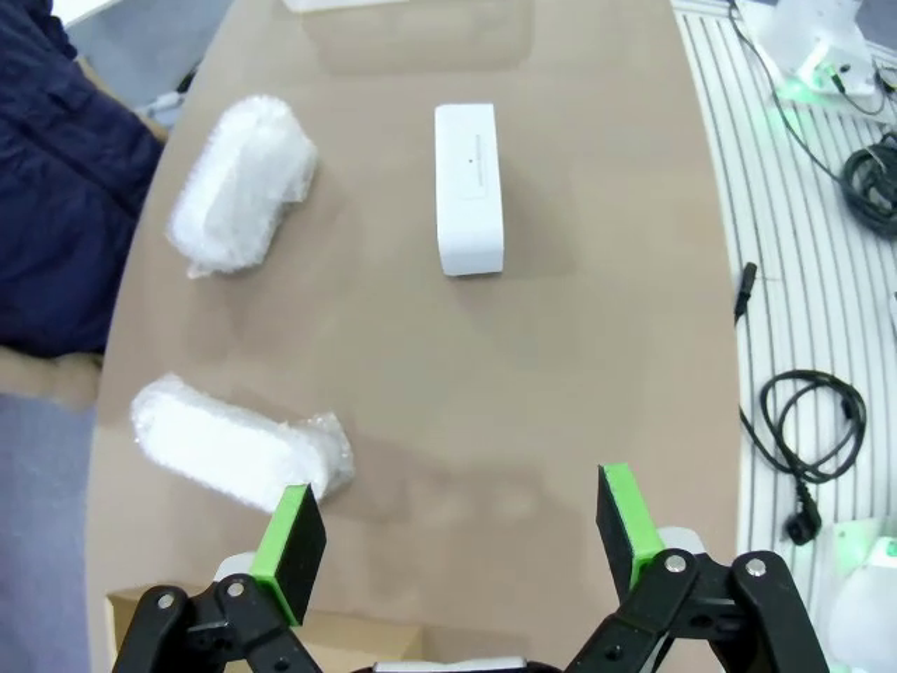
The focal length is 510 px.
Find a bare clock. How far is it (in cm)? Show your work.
Pixel: (468, 188)
Edge pixels: (437, 190), (501, 189)
Size in the image = sqrt((501 - 437)**2 + (190 - 189)**2) = 64 px
Real size ~ 4.7 cm
Distance from the camera = focal length * real size / size in the image = 510 * 4.7 / 64 = 37.5 cm
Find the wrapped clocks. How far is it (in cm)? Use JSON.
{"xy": [237, 449], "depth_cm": 32.1}
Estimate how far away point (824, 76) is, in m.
0.541
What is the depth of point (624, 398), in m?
0.379
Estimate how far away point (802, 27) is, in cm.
50.2
